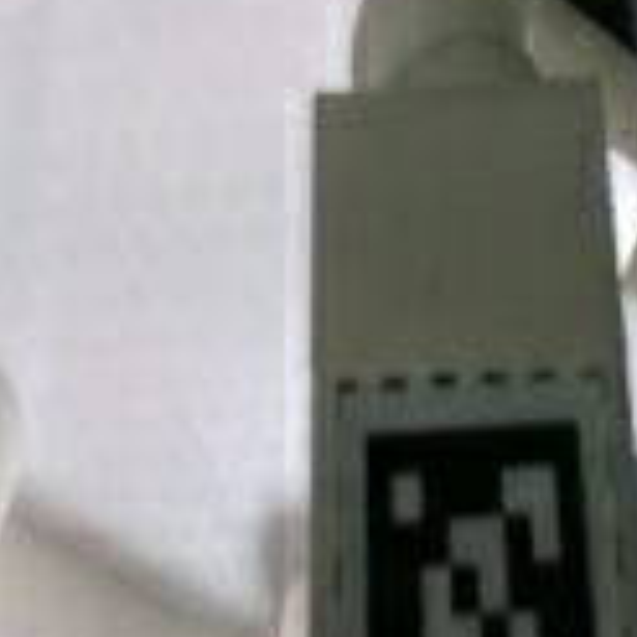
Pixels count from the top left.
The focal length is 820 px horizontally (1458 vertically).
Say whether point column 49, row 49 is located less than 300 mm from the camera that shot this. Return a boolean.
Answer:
True
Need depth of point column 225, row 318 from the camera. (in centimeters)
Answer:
23.1
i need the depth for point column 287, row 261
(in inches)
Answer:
8.7
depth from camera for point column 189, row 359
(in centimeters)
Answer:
23.7
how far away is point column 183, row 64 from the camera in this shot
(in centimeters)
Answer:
20.5
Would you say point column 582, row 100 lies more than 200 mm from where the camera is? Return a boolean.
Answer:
False
